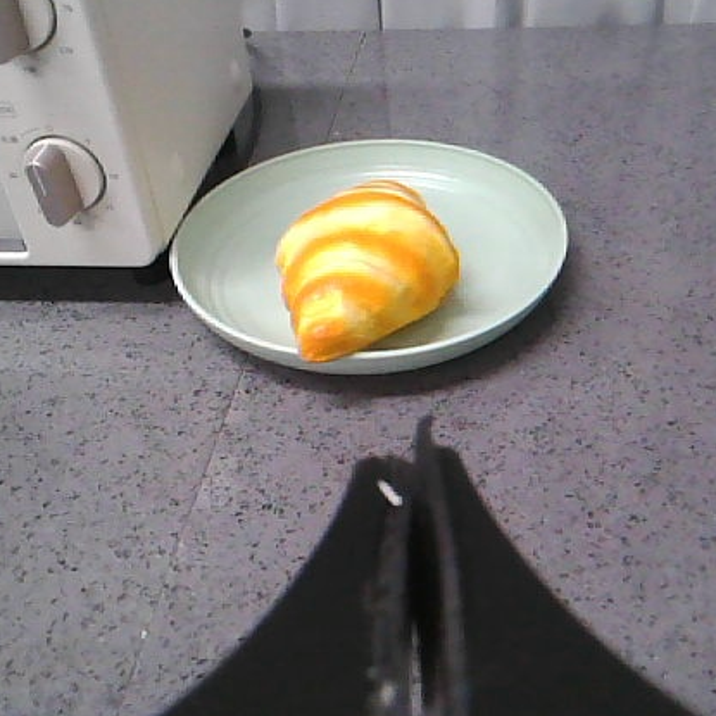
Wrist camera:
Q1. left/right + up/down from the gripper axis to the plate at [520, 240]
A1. Go 60 mm right and 60 mm down.

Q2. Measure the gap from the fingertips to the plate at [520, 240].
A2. Something like 332 mm.

